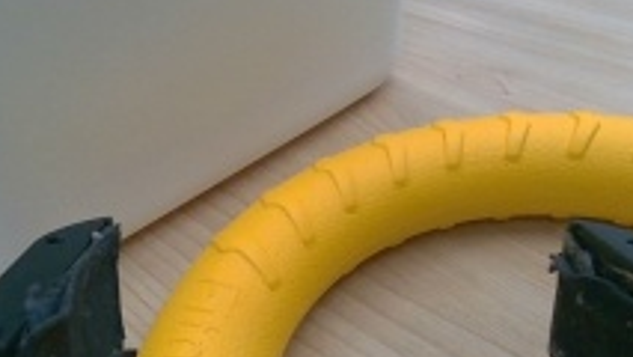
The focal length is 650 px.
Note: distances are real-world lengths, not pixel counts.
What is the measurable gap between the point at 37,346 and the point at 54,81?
15.9cm

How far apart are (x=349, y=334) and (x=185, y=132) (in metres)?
0.10

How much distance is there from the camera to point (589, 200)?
248 millimetres

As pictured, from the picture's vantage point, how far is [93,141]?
0.753 feet

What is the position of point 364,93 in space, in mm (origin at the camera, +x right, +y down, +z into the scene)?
(24, -43, 337)

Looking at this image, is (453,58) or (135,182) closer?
(135,182)

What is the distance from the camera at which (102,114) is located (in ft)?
0.74

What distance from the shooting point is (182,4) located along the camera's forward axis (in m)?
0.23

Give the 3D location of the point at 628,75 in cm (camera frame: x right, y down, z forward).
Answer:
(16.5, -5.4, 35.6)

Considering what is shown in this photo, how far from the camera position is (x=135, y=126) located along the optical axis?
23.9 centimetres

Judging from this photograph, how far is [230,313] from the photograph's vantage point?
186 millimetres

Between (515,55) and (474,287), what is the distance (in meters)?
0.18

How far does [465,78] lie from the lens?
36.2 cm

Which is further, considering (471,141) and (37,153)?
(471,141)

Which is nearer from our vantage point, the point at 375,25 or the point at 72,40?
the point at 72,40

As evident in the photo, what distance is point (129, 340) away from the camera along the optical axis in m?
0.23

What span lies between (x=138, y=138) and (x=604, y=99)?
23.5 cm

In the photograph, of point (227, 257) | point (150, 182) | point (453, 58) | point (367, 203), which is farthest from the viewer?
point (453, 58)

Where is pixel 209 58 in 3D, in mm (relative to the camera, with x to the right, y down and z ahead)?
(-41, -46, 250)

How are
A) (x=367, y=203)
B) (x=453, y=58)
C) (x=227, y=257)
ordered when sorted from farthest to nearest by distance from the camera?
(x=453, y=58) → (x=367, y=203) → (x=227, y=257)

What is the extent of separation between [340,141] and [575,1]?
213 mm

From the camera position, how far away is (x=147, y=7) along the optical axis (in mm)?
219
